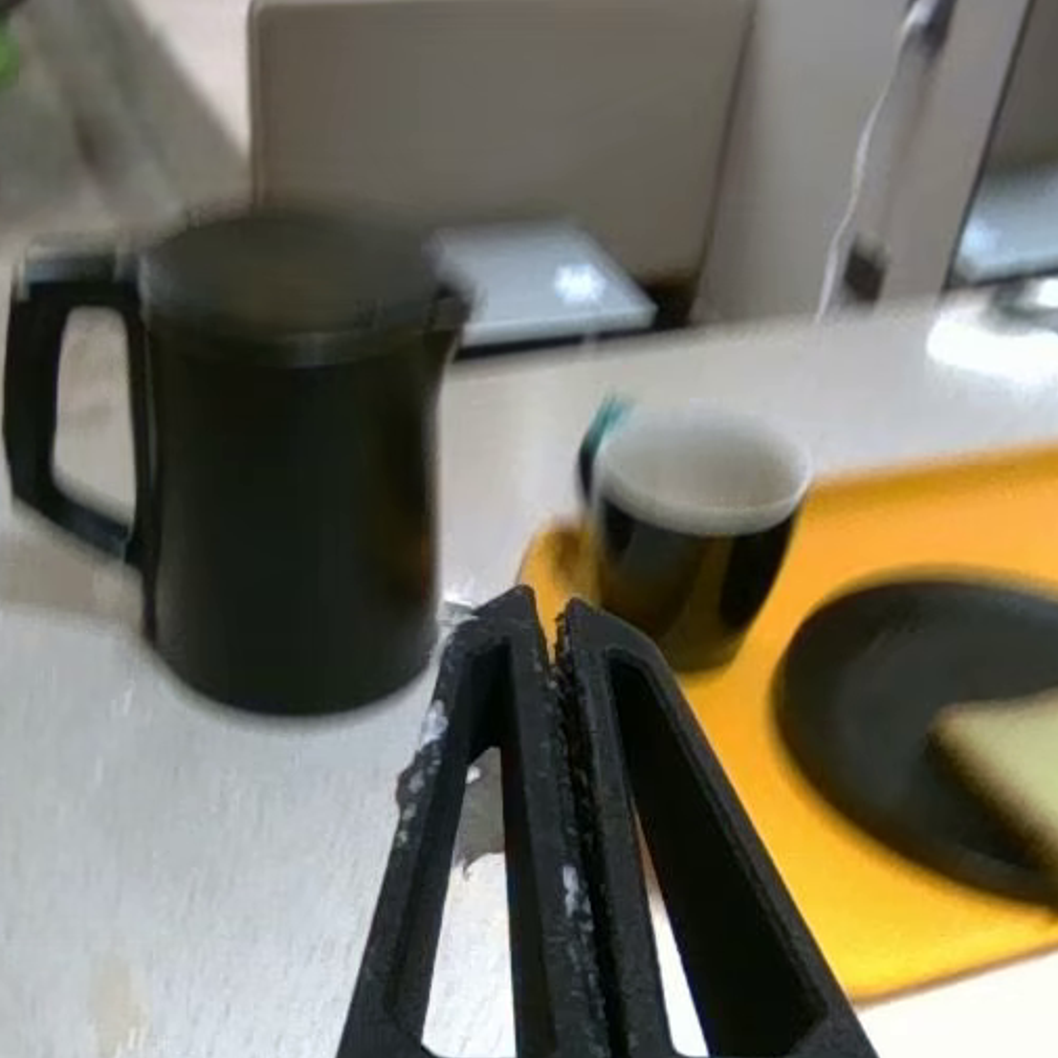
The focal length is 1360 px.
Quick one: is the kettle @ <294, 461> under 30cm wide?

Yes.

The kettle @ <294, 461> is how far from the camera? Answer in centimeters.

Approximately 51.7cm.

